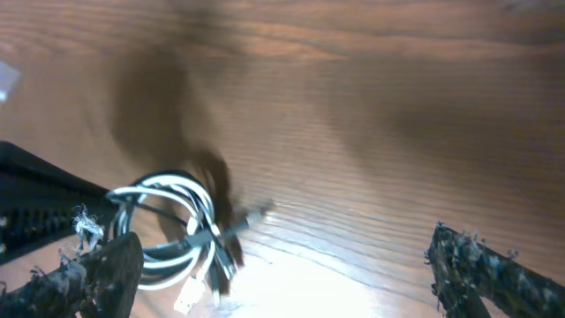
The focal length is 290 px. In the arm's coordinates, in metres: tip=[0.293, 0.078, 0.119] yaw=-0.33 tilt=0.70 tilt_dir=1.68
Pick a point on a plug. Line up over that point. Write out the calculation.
Plug: at (192, 287)
Going straight down, the gripper lands at: (338, 236)
Offset right in the image: about -0.125 m
Offset up in the image: about -0.046 m
Image right, in the arm's axes = (cos(yaw), sin(yaw)) = (cos(-0.33), sin(-0.33)) = (0.946, -0.324)
Image up, in the arm's axes = (-sin(yaw), cos(yaw)) = (0.324, 0.946)
Move = offset right * image right + offset up * image up = -0.125 * (0.946, -0.324) + (-0.046) * (0.324, 0.946) = (-0.133, -0.003) m
Goal = tip + move = (0.293, 0.078) + (-0.133, -0.003) = (0.160, 0.075) m
Distance to move = sqrt((-0.133)^2 + (-0.003)^2) = 0.133 m
Lined up to begin with (within 0.02 m)? 0.133 >= 0.02, so no
